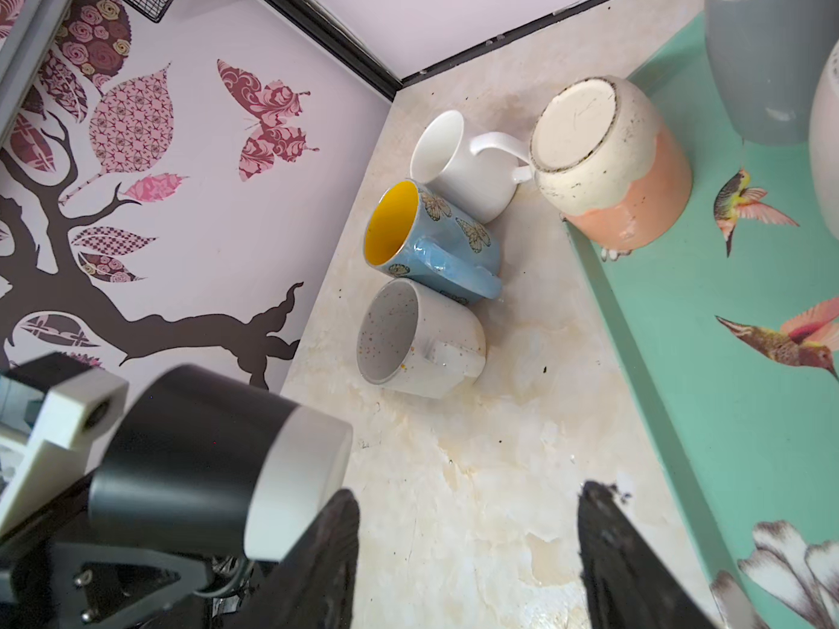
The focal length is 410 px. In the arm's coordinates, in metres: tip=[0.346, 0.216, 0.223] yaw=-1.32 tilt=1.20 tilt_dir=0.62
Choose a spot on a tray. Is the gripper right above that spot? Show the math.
Tray: at (773, 450)
Where the gripper would land: (718, 536)
Gap right in the picture ≈ 0.038 m
Gap up in the picture ≈ 0.036 m
Picture right, in the arm's axes = (cos(yaw), sin(yaw)) = (cos(-1.32), sin(-1.32)) = (0.248, -0.969)
Picture up, in the arm's axes = (-sin(yaw), cos(yaw)) = (0.969, 0.248)
Move = gap right × picture right + gap up × picture up = 0.038 × (0.248, -0.969) + 0.036 × (0.969, 0.248) = (0.044, -0.028) m
New position = tip + move = (0.346, 0.216) + (0.044, -0.028) = (0.390, 0.188) m
Distance to move = √(0.044² + (-0.028)²) = 0.052 m
Lined up (within 0.02 m)? 0.052 ≥ 0.02, so no
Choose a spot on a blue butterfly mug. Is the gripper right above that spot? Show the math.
Blue butterfly mug: at (427, 243)
Where the gripper would land: (718, 536)
Gap right in the picture ≈ -0.129 m
Gap up in the picture ≈ 0.197 m
Picture right, in the arm's axes = (cos(yaw), sin(yaw)) = (cos(-1.32), sin(-1.32)) = (0.248, -0.969)
Picture up, in the arm's axes = (-sin(yaw), cos(yaw)) = (0.969, 0.248)
Move = gap right × picture right + gap up × picture up = -0.129 × (0.248, -0.969) + 0.197 × (0.969, 0.248) = (0.159, 0.174) m
New position = tip + move = (0.346, 0.216) + (0.159, 0.174) = (0.505, 0.390) m
Distance to move = √(0.159² + 0.174²) = 0.236 m
Lined up (within 0.02 m)? 0.236 ≥ 0.02, so no
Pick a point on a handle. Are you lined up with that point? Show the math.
Handle: at (475, 279)
Where the gripper would land: (718, 536)
Gap right in the picture ≈ -0.114 m
Gap up in the picture ≈ 0.177 m
Picture right, in the arm's axes = (cos(yaw), sin(yaw)) = (cos(-1.32), sin(-1.32)) = (0.248, -0.969)
Picture up, in the arm's axes = (-sin(yaw), cos(yaw)) = (0.969, 0.248)
Move = gap right × picture right + gap up × picture up = -0.114 × (0.248, -0.969) + 0.177 × (0.969, 0.248) = (0.143, 0.154) m
New position = tip + move = (0.346, 0.216) + (0.143, 0.154) = (0.489, 0.370) m
Distance to move = √(0.143² + 0.154²) = 0.210 m
Lined up (within 0.02 m)? 0.210 ≥ 0.02, so no
